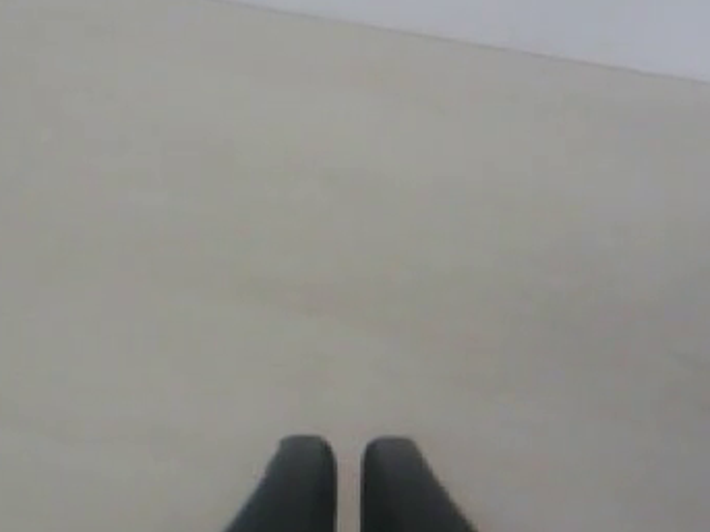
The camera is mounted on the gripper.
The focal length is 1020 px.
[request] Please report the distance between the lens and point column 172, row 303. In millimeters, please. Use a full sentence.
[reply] The distance from the camera to point column 172, row 303 is 423 millimeters.
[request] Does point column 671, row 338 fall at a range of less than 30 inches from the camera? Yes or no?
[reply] Yes
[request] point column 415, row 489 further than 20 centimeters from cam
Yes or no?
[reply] No
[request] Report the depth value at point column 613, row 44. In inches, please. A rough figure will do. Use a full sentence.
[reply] The camera sees point column 613, row 44 at a depth of 26 inches.
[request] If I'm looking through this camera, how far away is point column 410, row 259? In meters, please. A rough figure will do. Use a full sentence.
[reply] From the viewpoint of this photo, point column 410, row 259 is 0.47 meters away.
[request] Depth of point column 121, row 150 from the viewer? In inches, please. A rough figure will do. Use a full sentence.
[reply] Along the camera's viewing axis, point column 121, row 150 is 20 inches out.
